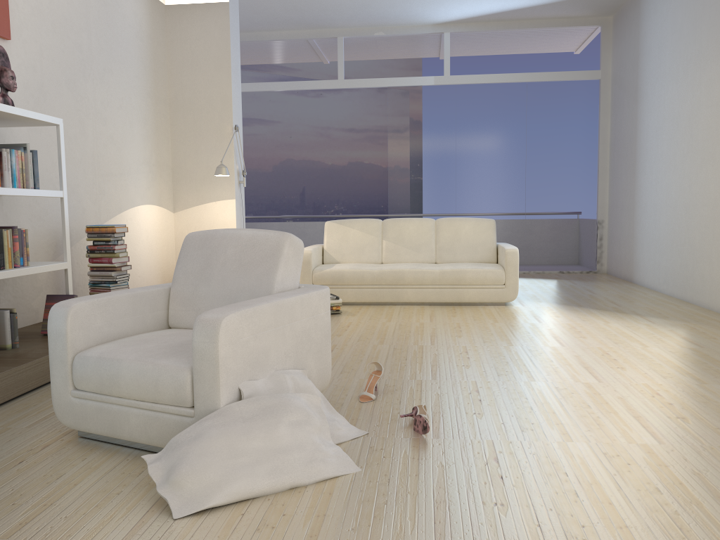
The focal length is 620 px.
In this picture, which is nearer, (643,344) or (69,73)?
(643,344)

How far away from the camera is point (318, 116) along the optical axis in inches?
574

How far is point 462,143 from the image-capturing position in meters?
9.06

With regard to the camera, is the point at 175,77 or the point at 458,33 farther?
the point at 458,33

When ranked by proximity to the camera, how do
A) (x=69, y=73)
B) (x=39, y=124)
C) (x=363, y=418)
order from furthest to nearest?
(x=69, y=73) → (x=39, y=124) → (x=363, y=418)

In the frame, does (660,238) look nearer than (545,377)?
No

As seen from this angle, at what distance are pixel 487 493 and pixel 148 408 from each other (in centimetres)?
130

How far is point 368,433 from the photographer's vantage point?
2634mm

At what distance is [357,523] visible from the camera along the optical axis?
187 cm

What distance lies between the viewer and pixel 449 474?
222cm

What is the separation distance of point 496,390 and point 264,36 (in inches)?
296

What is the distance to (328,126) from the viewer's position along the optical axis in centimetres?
1472

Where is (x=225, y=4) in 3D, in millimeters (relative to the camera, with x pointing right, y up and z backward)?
(-1437, 2833, -6656)

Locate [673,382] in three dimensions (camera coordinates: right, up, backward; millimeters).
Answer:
(1678, -603, -3332)

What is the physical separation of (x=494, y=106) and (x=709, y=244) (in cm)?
409

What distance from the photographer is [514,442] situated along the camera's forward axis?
2509 millimetres

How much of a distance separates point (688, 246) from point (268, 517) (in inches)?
220

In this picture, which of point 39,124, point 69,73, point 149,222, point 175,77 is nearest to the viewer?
point 39,124

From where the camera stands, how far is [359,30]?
904 cm

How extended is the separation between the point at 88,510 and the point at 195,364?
577mm

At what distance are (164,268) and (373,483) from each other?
5.06 metres

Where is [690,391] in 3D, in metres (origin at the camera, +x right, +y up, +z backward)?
(1.68, -0.62, -3.16)

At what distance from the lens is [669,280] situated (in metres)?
6.64
